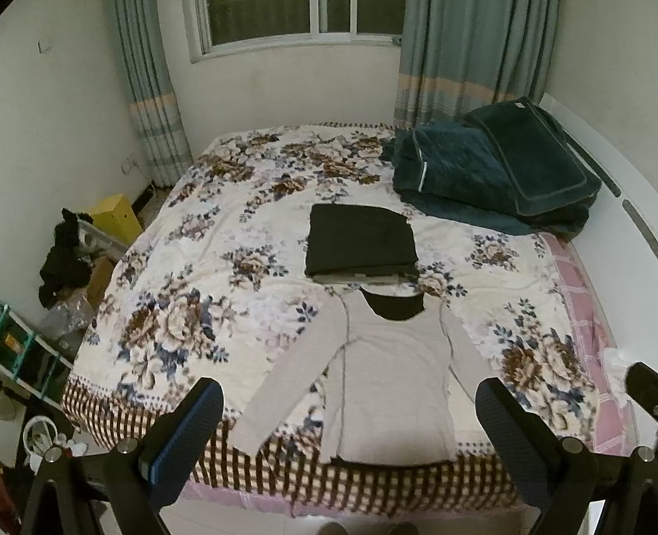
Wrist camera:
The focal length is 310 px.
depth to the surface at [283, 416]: 0.660 metres.
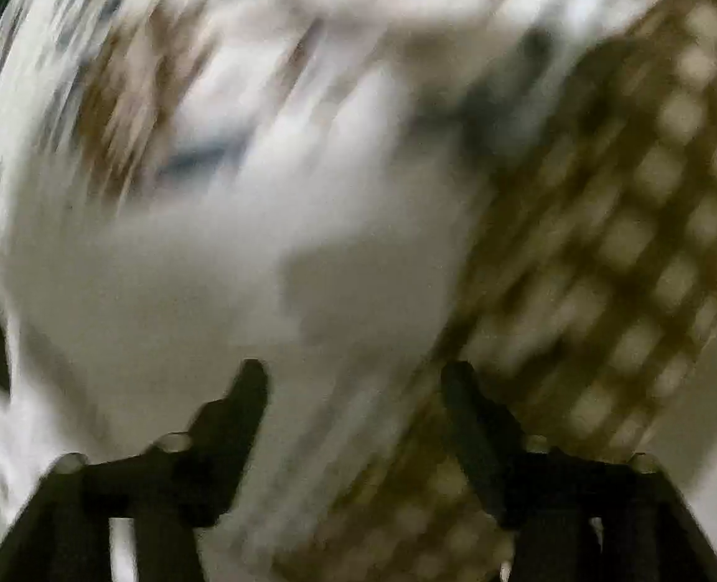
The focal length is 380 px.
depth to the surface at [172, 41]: 0.163 metres.
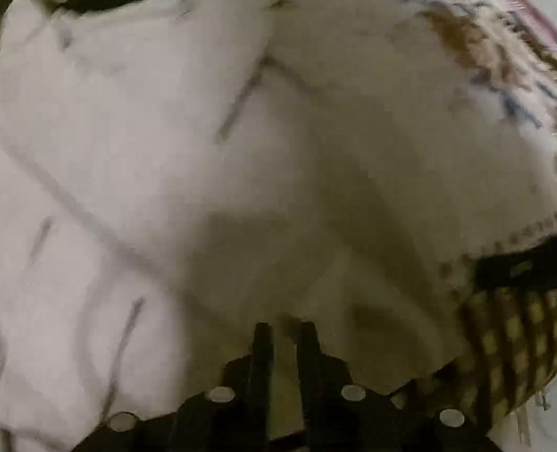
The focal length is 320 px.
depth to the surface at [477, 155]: 0.215 metres.
